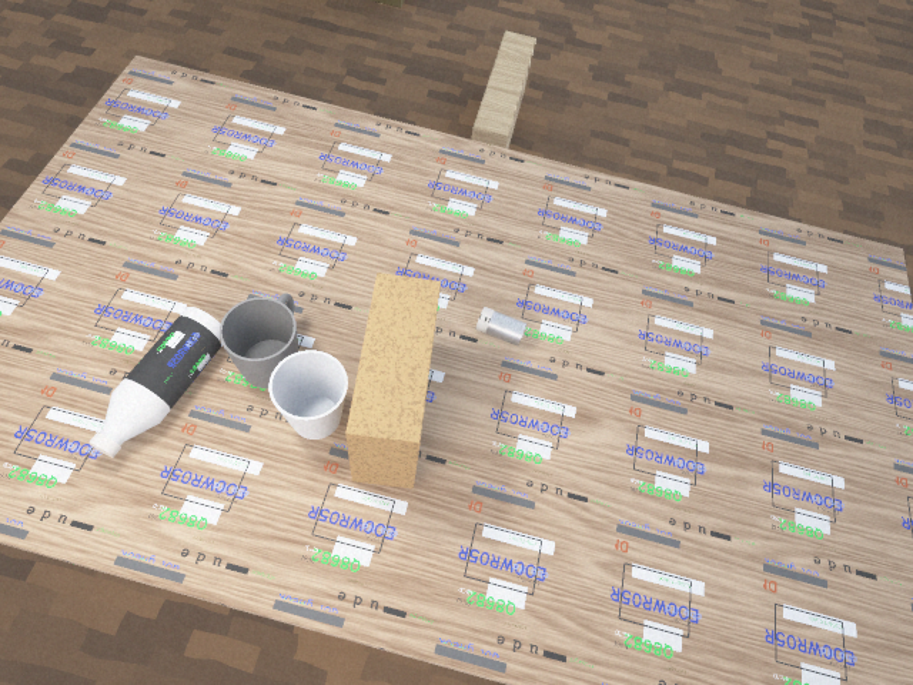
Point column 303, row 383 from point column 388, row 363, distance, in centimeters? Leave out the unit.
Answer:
15.7
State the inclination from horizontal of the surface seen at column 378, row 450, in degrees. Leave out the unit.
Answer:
90
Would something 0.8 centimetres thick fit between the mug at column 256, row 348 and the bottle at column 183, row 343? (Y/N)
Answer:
Y
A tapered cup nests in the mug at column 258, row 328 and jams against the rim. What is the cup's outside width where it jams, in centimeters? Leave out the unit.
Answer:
7.9
